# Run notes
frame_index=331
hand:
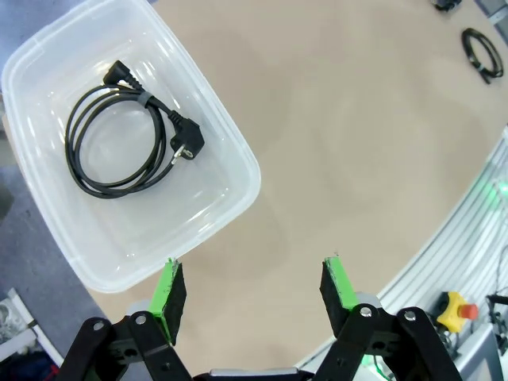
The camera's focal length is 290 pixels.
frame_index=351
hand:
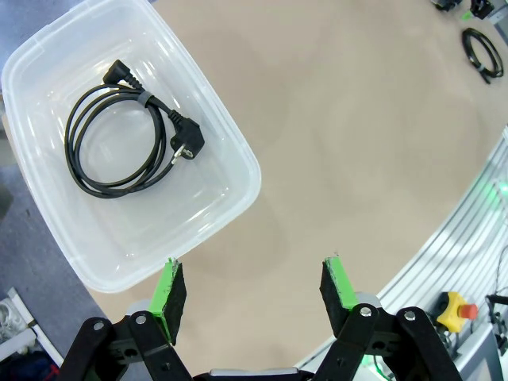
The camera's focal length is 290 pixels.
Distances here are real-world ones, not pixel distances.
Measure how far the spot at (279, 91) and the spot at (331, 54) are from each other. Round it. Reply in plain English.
Somewhere around 12 centimeters.
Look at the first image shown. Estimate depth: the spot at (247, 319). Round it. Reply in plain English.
I'd say 37 centimeters.
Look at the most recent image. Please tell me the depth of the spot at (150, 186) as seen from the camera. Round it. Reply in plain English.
Estimated at 36 centimeters.
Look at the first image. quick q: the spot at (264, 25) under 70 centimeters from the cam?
yes
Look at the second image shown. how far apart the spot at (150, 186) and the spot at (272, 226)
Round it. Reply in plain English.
Roughly 17 centimeters in a straight line.
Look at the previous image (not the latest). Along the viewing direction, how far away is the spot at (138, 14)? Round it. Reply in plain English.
Depth: 29 centimeters.
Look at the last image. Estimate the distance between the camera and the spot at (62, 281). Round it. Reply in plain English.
It's about 112 centimeters away.
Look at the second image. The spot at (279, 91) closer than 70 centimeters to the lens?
yes
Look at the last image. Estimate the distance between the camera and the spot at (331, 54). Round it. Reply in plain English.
The camera is 43 centimeters from the spot at (331, 54).
